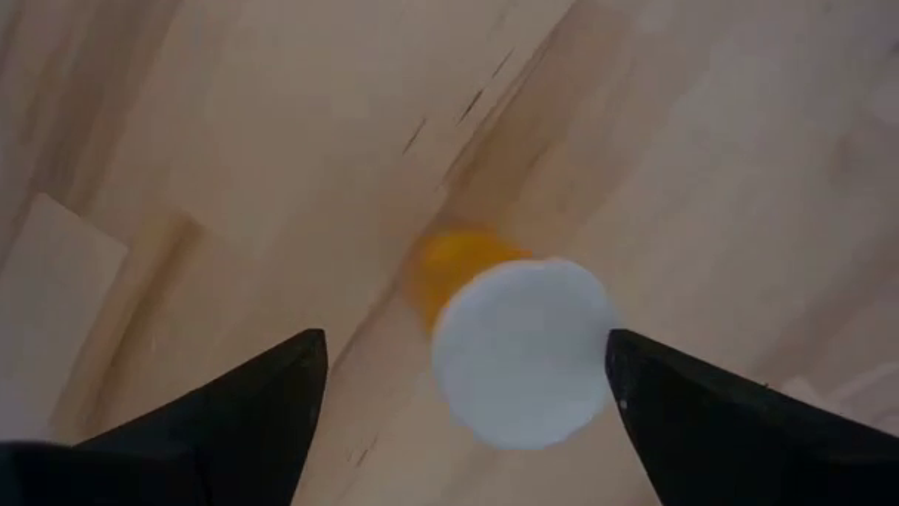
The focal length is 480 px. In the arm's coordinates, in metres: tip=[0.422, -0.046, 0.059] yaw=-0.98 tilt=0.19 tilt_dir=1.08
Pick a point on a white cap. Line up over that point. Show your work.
White cap: at (525, 324)
Going straight down, the gripper lands at: (473, 353)
Error right in the picture ≈ 0.011 m
Error up in the picture ≈ 0.008 m
Picture right, in the arm's axes = (cos(yaw), sin(yaw)) = (cos(-0.98), sin(-0.98)) = (0.557, -0.830)
Picture up, in the arm's axes = (-sin(yaw), cos(yaw)) = (0.830, 0.557)
Move = error right × picture right + error up × picture up = 0.011 × (0.557, -0.830) + 0.008 × (0.830, 0.557) = (0.013, -0.005) m
Goal = tip + move = (0.422, -0.046) + (0.013, -0.005) = (0.435, -0.051) m
Distance to move = √(0.013² + (-0.005)²) = 0.014 m
Lined up to begin with (within 0.02 m)? 0.014 < 0.02, so yes
